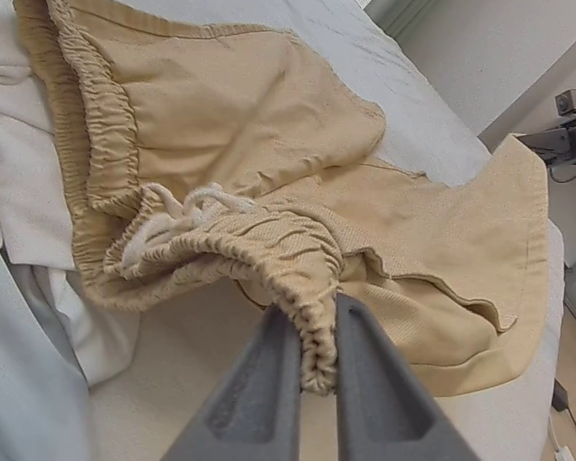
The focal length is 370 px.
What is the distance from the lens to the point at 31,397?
12.7 cm

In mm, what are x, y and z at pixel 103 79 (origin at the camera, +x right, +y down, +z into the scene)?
(-98, -72, 170)

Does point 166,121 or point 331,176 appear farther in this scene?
point 331,176

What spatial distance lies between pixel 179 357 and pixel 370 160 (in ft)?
1.142

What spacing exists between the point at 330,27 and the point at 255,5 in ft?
0.954

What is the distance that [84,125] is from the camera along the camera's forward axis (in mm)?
168

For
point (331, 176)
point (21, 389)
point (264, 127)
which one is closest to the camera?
point (21, 389)

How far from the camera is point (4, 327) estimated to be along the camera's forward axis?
13.0cm

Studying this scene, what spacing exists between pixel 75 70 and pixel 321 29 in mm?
665

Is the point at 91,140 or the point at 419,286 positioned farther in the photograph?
the point at 91,140

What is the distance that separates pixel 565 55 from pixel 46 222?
2.265 meters

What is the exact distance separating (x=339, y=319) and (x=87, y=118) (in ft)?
0.498

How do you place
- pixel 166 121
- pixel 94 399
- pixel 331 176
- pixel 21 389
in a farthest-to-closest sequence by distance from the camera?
pixel 331 176 → pixel 166 121 → pixel 94 399 → pixel 21 389

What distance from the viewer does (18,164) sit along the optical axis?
0.478 feet

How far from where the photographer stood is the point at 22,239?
0.143 m

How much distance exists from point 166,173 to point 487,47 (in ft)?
6.964

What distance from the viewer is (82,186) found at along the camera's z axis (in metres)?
0.166

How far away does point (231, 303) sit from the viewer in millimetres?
231

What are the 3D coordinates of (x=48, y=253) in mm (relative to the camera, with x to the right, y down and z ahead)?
(-104, 16, 151)

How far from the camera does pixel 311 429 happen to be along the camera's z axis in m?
0.212

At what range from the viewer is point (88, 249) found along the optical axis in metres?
0.162

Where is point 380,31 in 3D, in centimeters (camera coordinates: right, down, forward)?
(35.2, -73.0, 121.7)

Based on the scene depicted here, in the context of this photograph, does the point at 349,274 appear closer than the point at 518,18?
Yes
